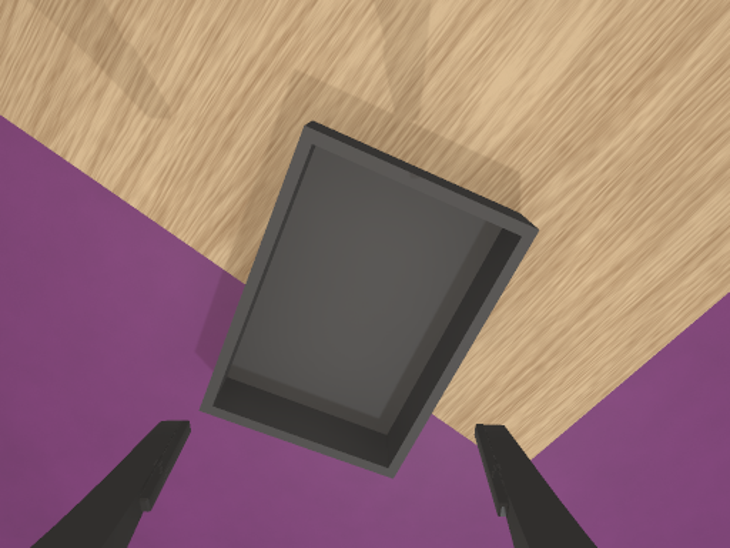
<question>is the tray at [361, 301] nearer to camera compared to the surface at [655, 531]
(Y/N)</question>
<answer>Y</answer>
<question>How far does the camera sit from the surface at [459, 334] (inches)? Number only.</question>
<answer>9</answer>
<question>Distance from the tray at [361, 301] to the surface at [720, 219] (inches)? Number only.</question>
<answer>7</answer>
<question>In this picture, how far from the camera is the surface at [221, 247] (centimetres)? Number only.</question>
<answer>23</answer>
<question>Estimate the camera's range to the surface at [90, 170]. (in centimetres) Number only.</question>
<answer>22</answer>
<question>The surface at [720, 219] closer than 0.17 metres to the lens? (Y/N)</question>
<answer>N</answer>
